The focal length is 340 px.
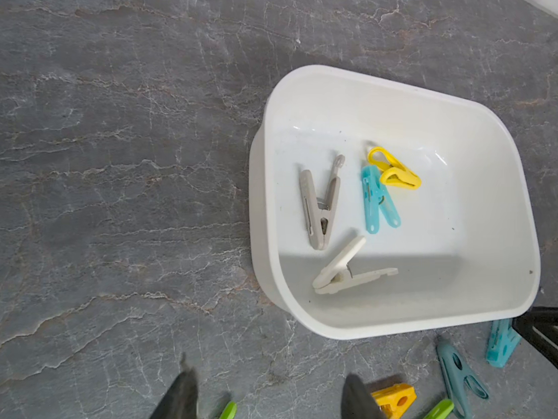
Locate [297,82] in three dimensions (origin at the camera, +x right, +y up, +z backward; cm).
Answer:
(1.2, 7.8, -22.0)

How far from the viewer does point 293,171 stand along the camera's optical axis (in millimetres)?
273

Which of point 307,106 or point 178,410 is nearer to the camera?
point 178,410

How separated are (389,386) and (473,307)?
8.8cm

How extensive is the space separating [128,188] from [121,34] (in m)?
0.11

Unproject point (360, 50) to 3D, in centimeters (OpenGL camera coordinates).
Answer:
(8.1, 15.0, -33.6)

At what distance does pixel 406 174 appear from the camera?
0.30m

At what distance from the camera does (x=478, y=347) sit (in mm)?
330

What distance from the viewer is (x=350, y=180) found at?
0.30m

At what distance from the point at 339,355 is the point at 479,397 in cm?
14.4

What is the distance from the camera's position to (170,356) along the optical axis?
0.21 metres

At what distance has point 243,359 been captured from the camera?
0.23 meters

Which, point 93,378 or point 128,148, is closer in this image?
point 93,378

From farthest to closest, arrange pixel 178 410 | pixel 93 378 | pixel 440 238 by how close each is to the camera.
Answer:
pixel 440 238 → pixel 93 378 → pixel 178 410

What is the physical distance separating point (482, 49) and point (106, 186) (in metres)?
0.46

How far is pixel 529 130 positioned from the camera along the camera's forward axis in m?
0.44

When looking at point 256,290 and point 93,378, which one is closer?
point 93,378

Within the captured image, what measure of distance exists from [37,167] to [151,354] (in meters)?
0.13

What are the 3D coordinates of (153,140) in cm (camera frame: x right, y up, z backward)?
(-8.8, 4.6, -23.3)

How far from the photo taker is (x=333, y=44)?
1.052 feet

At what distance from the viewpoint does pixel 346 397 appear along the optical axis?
8.4cm

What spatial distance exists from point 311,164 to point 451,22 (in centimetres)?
28.6

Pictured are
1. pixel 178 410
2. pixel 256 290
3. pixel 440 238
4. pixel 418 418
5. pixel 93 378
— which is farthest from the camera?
pixel 440 238
